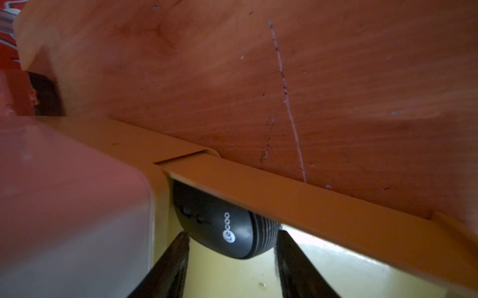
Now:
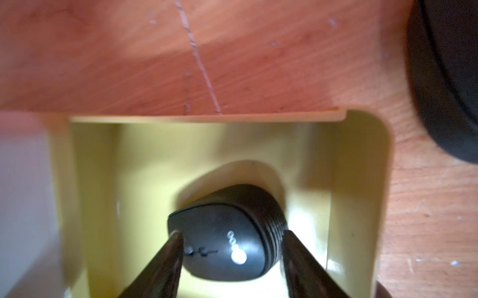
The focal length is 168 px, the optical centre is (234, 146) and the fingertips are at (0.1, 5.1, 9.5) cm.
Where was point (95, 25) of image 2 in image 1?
[181, 50]
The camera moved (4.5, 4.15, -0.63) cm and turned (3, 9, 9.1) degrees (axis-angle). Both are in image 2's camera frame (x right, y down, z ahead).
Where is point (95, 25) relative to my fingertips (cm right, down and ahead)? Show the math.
Same point in image 1: (181, 50)
Lens distortion: small
With the camera's turn undone = (181, 50) rotated by (-3, -9, -9.1) degrees = (137, 67)
Parallax in x = 137 − 95 = 42 px
Pixels from centre = 137 − 234 = -97 px
Depth = (focal length × move right − pixels from centre × move ahead) / parallax = (168 × 4.5 − (-97) × (-0.63)) / 42 = (756 − 61.11) / 42 = 694.89 / 42 = 16.5 cm
Right of the camera ≈ -13.8 cm
Down from the camera ≈ -11.2 cm
Offset = (right, down, depth) − fingertips = (-13.8, -11.2, 16.5) − (0.1, 5.1, 9.5) = (-13.9, -16.3, 7.0) cm
If I closed now, would that point be between the fingertips? no
